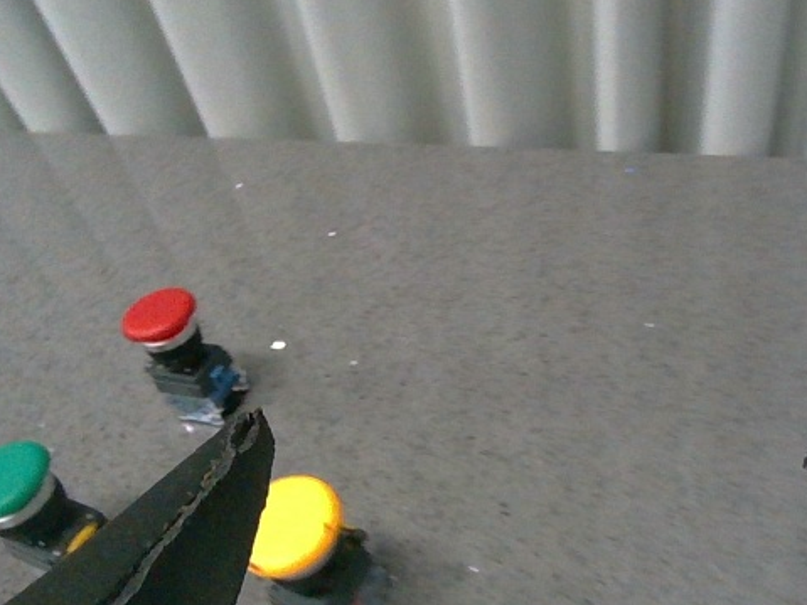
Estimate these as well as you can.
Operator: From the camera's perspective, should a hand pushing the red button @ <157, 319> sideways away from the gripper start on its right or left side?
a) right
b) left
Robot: a
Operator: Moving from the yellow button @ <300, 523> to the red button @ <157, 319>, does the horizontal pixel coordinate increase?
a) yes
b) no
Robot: b
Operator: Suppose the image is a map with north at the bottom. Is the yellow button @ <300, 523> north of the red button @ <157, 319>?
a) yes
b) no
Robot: a
